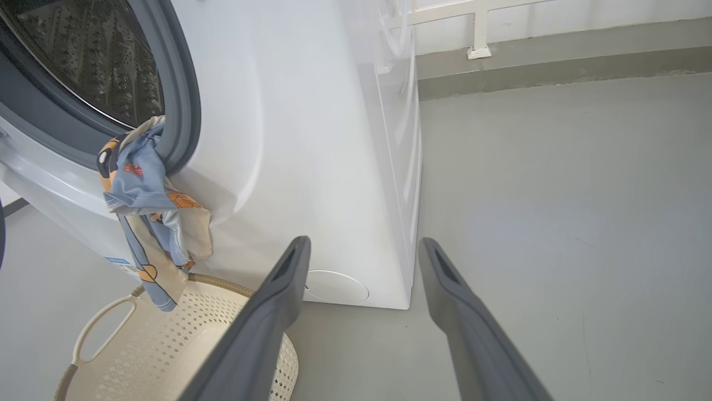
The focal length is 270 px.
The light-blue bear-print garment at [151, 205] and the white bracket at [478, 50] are 0.97 m apart.
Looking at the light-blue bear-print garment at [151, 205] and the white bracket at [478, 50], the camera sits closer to the light-blue bear-print garment.
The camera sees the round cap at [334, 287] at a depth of 0.39 m.
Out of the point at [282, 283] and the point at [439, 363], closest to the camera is the point at [282, 283].
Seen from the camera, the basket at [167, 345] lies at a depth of 0.46 m.
